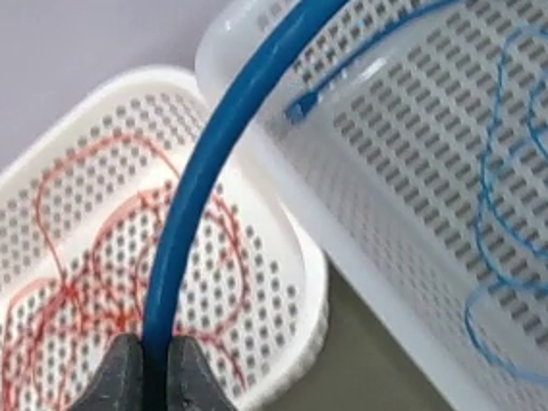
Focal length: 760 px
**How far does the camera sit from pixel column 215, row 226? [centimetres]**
Maybe 52.7 cm.

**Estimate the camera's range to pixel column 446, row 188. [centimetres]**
Its depth is about 47.6 cm.

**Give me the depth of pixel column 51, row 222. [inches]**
Estimated at 21.8 in.

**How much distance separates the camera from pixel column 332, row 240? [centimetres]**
The depth is 38.3 cm.

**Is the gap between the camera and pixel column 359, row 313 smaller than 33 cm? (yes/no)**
No.

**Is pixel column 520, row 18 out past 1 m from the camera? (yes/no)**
No.

